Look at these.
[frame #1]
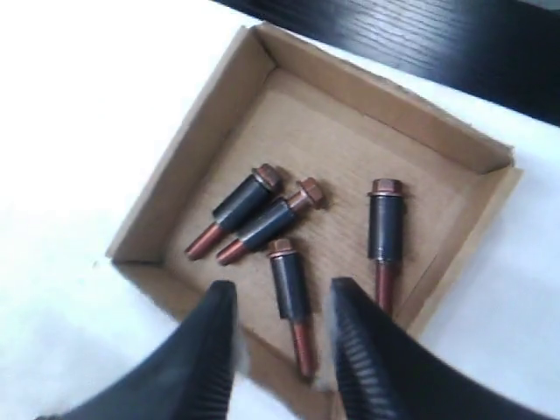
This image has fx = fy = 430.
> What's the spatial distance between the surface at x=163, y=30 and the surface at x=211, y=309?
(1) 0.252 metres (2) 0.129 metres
(1)
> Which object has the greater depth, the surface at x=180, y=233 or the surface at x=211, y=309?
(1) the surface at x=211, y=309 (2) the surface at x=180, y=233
(2)
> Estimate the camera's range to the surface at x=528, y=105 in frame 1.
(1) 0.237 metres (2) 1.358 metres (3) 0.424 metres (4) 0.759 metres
(1)
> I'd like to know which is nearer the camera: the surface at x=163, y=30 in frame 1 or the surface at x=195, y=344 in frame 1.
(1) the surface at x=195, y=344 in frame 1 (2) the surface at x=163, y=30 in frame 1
(1)
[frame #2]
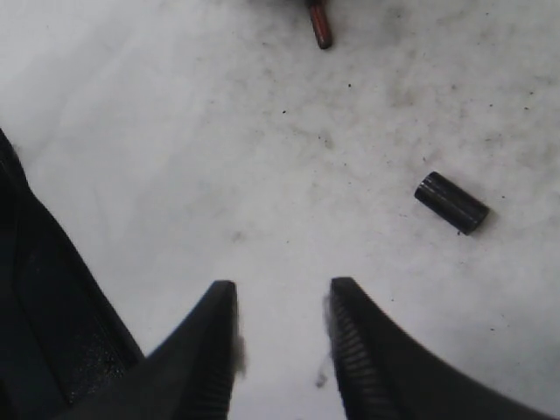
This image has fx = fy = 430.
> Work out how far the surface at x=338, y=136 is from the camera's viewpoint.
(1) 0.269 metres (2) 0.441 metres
(1)
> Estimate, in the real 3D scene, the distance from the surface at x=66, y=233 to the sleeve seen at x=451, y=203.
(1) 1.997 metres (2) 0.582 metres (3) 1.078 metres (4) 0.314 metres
(4)
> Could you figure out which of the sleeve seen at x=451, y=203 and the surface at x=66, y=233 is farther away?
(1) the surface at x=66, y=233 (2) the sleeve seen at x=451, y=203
(1)
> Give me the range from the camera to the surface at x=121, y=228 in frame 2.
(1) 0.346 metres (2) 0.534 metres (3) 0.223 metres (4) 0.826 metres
(1)
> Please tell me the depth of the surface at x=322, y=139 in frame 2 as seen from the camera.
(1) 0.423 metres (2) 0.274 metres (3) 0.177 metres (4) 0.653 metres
(2)
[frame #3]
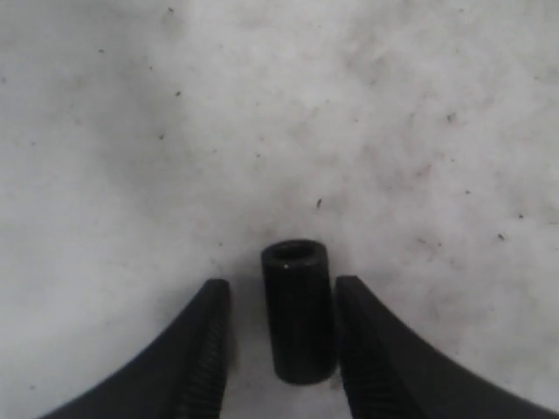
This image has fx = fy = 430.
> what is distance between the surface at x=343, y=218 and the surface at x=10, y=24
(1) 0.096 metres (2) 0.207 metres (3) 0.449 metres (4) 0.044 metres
(1)
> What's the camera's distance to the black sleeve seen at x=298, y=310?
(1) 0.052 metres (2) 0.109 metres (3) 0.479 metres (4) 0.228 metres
(2)
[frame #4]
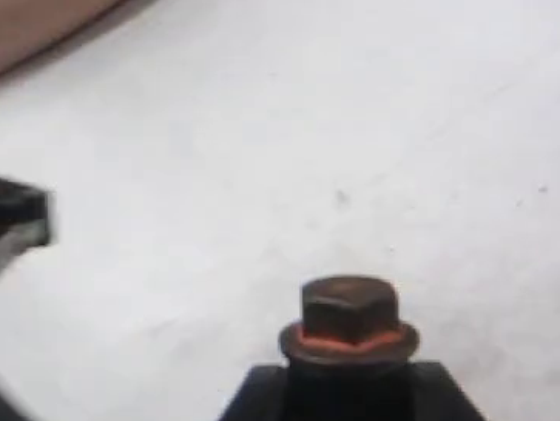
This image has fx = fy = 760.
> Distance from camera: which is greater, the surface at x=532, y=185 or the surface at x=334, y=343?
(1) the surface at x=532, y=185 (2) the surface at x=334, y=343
(1)
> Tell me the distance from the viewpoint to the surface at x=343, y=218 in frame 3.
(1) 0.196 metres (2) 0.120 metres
(2)
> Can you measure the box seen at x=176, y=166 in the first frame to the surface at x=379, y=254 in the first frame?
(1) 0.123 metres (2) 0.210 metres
(1)
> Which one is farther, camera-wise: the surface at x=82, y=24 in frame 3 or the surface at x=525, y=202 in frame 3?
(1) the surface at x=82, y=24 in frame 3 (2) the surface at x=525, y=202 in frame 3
(2)
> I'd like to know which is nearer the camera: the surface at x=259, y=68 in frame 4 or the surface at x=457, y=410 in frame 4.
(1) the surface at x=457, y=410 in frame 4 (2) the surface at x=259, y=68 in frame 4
(1)
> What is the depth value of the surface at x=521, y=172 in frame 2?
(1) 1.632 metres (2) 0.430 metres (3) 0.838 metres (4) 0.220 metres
(4)
